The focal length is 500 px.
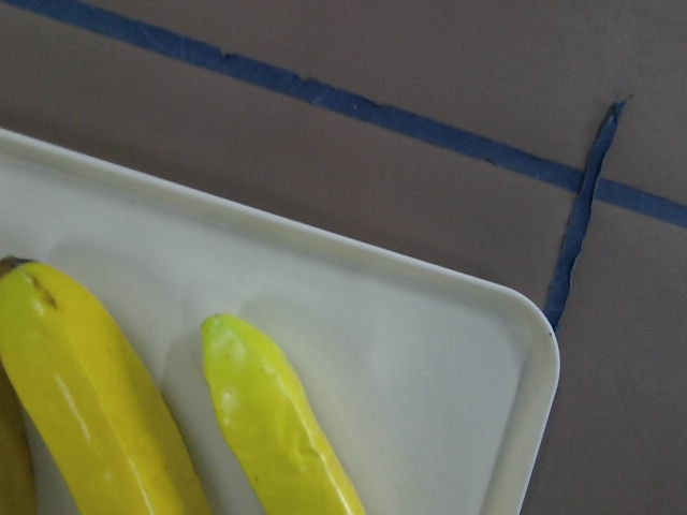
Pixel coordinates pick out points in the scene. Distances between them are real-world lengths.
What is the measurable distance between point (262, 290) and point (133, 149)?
0.076 meters

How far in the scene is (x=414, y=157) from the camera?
213 millimetres

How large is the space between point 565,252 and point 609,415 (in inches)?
3.03

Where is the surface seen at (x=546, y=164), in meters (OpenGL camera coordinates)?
(0.089, 0.042, -0.219)

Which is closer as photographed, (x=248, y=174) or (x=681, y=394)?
(x=248, y=174)

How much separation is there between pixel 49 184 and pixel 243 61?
0.298 ft

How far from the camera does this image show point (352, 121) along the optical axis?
0.210 m

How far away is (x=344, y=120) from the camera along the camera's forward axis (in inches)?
8.24

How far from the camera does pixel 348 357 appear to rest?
0.210 meters

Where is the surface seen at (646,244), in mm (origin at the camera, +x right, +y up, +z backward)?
(137, 7, -225)

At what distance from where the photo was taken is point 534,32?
0.711 feet

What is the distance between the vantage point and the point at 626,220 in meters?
0.224

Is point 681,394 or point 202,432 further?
point 681,394

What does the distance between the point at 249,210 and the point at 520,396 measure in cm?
13.9

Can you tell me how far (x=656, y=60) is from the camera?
0.223 metres

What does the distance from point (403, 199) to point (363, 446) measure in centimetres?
10.6

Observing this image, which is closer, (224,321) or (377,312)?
(224,321)

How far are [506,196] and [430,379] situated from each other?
0.280 feet

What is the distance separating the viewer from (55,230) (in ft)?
0.646

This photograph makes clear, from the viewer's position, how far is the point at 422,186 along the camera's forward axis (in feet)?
0.700

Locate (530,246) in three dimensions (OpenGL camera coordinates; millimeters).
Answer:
(82, 6, -219)
